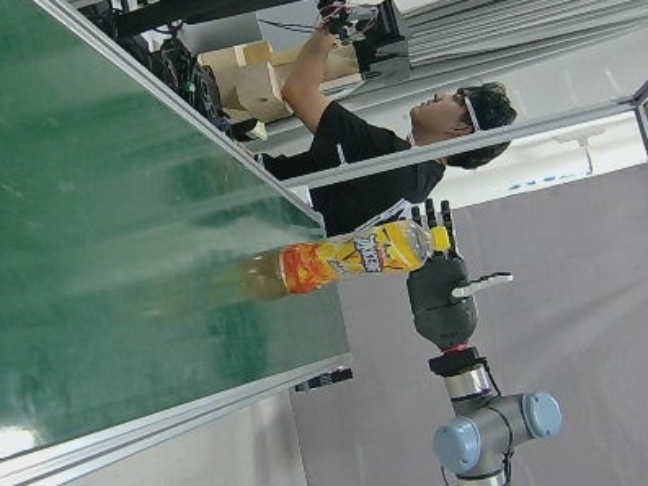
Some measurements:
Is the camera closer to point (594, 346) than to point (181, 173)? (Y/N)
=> N
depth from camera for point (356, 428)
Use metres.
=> 1.73
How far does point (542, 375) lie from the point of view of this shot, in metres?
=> 1.68
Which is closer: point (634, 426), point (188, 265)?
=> point (188, 265)
